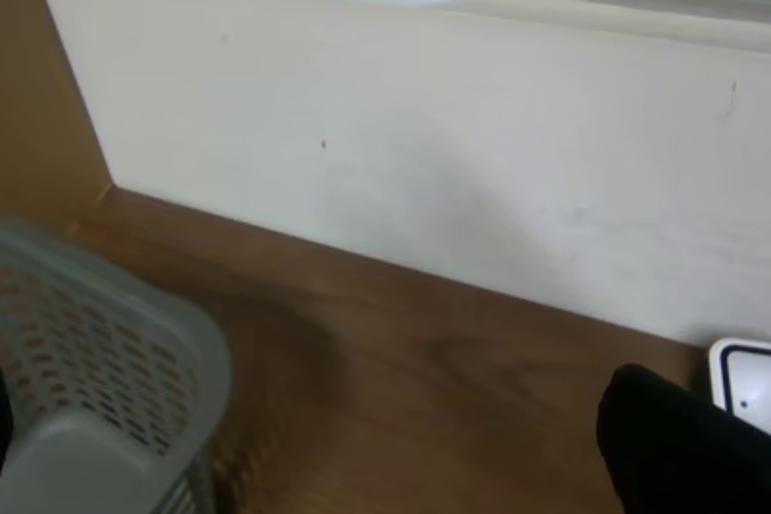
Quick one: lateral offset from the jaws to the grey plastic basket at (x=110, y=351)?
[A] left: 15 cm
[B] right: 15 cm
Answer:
[A] left: 15 cm
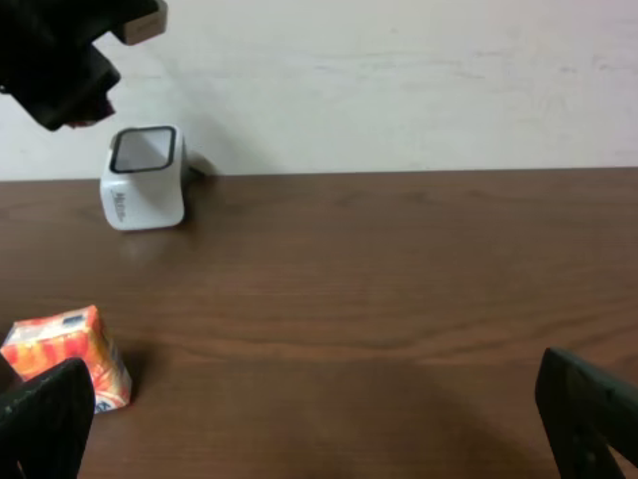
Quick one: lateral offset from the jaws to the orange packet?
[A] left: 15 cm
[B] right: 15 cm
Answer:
[A] left: 15 cm
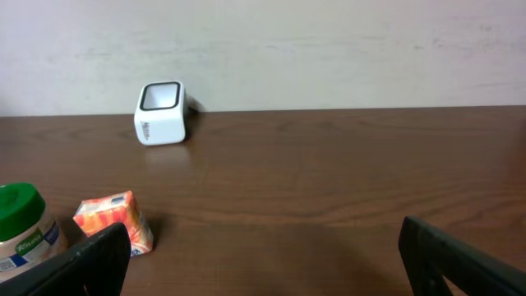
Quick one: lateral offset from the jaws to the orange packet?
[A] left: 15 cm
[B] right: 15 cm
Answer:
[A] left: 15 cm
